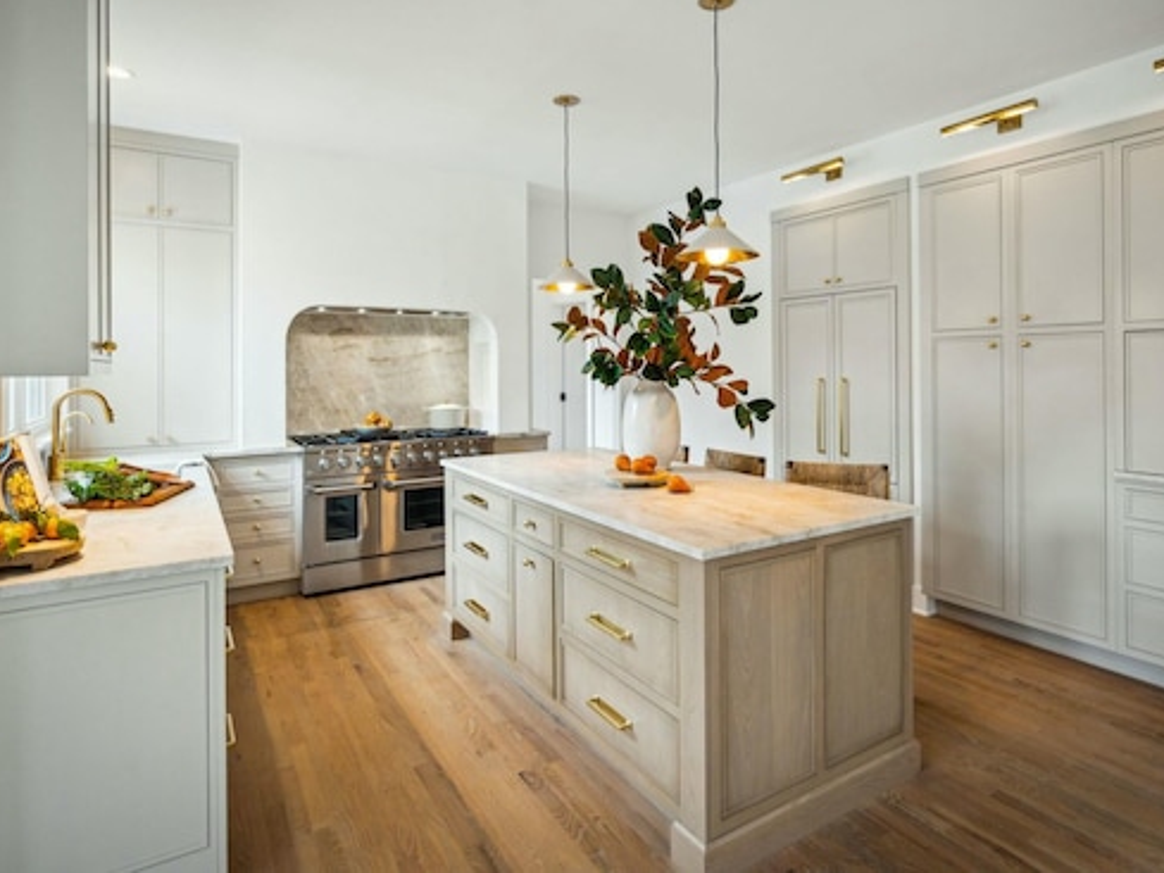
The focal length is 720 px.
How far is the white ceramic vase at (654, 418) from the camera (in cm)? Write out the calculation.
Endpoints: (660, 382), (660, 468)
Real span ≈ 34.4 cm
Span in the image = 468 - 382 = 86 px
Distance from the camera = focal length * real span / span in the image = 720 * 34.4 / 86 = 288.0 cm
